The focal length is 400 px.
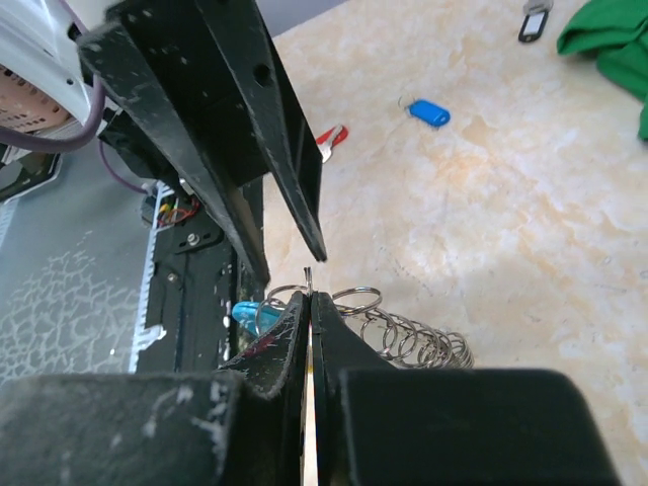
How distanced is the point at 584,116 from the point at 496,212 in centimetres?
11.8

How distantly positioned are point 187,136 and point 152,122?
15 mm

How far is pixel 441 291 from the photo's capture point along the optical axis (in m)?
0.33

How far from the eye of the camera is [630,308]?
271 millimetres

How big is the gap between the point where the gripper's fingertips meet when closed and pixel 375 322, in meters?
0.20

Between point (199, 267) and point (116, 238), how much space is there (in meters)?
0.17

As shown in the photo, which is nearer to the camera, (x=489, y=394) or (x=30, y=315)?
(x=489, y=394)

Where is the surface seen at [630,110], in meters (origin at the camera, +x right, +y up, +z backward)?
(0.260, 0.115, -0.333)

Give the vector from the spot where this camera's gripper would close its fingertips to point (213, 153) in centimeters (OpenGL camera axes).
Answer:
(-4.8, 6.3, -3.6)

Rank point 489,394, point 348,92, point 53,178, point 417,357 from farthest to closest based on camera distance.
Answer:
point 53,178 → point 348,92 → point 417,357 → point 489,394

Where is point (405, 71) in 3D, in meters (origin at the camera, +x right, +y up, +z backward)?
(0.096, 0.206, -0.465)

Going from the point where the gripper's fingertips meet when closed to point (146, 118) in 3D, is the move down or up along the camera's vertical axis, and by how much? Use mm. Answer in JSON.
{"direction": "up", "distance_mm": 73}

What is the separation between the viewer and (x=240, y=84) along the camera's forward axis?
16.5cm

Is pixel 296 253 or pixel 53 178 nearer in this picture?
pixel 296 253

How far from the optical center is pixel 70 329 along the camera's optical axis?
0.49m

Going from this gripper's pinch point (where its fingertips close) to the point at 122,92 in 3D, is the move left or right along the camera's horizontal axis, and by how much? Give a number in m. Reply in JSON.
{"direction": "left", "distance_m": 0.078}

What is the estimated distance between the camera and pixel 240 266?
1.490 feet

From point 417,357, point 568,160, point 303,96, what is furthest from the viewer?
point 303,96

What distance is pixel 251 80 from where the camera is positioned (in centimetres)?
16.5

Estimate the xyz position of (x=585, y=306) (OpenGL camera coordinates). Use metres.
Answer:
(0.188, -0.043, -0.282)

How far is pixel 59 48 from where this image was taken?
277 millimetres

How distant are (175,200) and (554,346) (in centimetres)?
45.4

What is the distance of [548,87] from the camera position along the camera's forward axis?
37.6 centimetres

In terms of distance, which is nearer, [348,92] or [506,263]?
[506,263]

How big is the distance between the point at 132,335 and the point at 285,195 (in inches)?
14.30

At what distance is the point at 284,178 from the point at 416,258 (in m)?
0.21

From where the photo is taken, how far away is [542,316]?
11.46 inches
